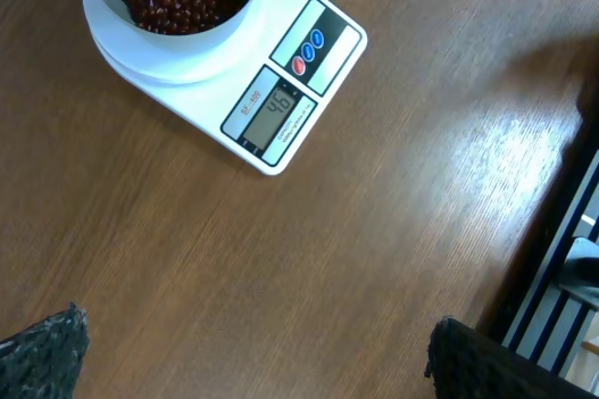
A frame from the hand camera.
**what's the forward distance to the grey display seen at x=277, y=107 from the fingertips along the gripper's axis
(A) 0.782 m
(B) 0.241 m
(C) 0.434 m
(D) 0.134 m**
(B) 0.241 m

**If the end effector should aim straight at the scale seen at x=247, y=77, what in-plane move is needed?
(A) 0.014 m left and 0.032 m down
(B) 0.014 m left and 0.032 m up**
(B) 0.014 m left and 0.032 m up

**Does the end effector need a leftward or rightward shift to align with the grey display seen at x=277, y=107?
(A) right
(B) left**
(A) right

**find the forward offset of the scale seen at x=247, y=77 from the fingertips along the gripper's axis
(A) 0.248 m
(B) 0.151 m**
(A) 0.248 m

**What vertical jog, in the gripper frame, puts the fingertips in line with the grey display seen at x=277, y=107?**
0.010 m up

